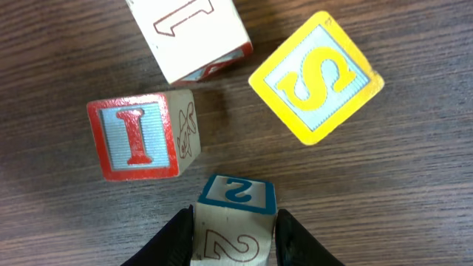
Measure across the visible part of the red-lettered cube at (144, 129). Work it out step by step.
Real span ≈ 2.9 cm
Edges: (140, 96), (150, 178)
Span in pixels = √((150 - 140)² + (178 - 96)²) = 83 px
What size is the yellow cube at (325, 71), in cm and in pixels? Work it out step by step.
Real span ≈ 2.9 cm
Edges: (276, 114), (355, 45)
Span in pixels = √((355 - 276)² + (114 - 45)²) = 105 px
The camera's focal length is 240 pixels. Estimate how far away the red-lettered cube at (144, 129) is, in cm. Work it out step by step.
Depth = focal length × real span / span in pixels = 240 × 2.9 / 83 = 8.4 cm
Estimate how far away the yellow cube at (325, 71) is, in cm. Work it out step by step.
Depth = focal length × real span / span in pixels = 240 × 2.9 / 105 = 6.6 cm
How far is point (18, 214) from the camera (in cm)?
13.4
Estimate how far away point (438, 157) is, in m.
0.10
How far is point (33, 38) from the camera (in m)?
0.11
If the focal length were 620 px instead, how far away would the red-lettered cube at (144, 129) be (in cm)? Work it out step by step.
Depth = focal length × real span / span in pixels = 620 × 2.9 / 83 = 21.7 cm
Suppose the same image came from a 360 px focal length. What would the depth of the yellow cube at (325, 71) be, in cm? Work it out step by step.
Depth = focal length × real span / span in pixels = 360 × 2.9 / 105 = 9.9 cm
